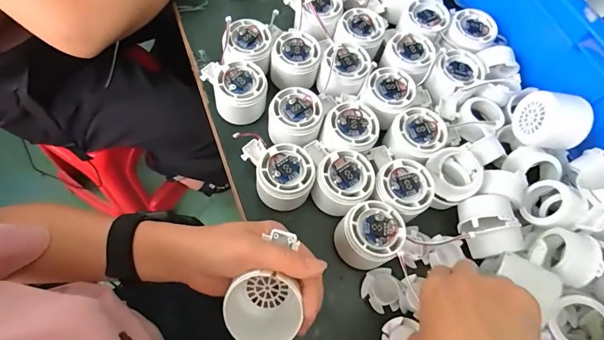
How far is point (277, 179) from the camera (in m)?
0.366
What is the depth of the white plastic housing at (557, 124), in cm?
40.4
